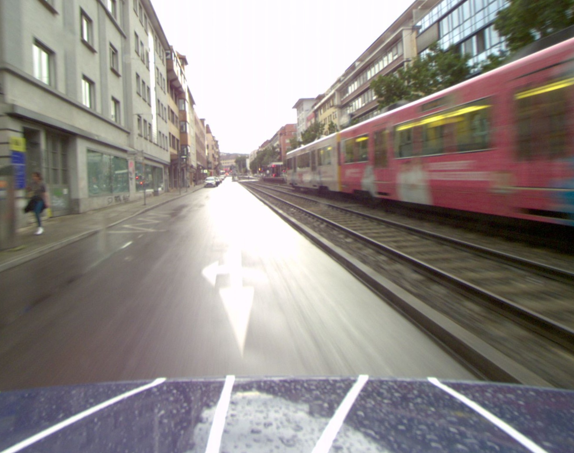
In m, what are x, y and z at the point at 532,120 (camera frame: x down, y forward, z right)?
(-1.89, 7.42, 4.18)

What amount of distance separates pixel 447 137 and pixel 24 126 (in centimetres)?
1401

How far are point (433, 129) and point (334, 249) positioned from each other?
16.2ft

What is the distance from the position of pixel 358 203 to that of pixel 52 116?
43.9ft

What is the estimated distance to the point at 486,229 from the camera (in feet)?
32.8

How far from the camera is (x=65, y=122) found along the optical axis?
13.5 m

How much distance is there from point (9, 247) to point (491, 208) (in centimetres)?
993

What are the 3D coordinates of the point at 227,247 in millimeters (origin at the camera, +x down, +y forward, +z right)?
(453, 8980, -1433)

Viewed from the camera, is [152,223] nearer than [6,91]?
No

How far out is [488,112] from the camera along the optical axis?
12.1 meters

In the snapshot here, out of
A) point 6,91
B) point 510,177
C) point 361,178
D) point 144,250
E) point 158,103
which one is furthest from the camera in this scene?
point 158,103

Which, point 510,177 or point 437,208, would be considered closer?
point 510,177

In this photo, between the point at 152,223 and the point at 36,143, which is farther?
the point at 152,223

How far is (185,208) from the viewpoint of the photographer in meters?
19.5

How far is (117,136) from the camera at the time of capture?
20132mm

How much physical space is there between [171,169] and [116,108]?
24.9 metres

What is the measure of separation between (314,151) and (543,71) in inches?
724

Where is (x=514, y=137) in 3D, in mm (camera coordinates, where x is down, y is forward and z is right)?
(-2005, 9227, 4825)

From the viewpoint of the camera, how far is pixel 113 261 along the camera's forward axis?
7706mm

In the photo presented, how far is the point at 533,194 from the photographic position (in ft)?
24.9

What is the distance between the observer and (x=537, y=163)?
292 inches

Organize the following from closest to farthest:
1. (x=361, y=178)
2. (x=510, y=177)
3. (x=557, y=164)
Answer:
(x=557, y=164) → (x=510, y=177) → (x=361, y=178)

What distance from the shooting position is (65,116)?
44.5ft
